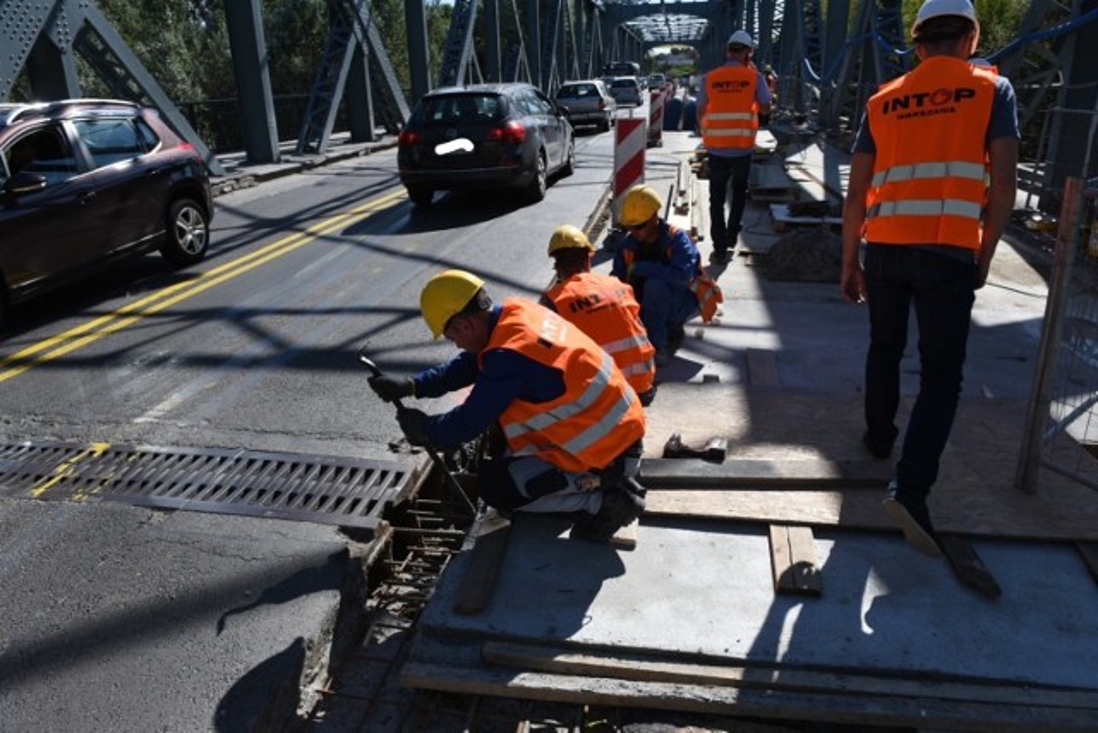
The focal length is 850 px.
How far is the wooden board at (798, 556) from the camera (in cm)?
313.5
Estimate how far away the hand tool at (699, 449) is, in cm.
394.9
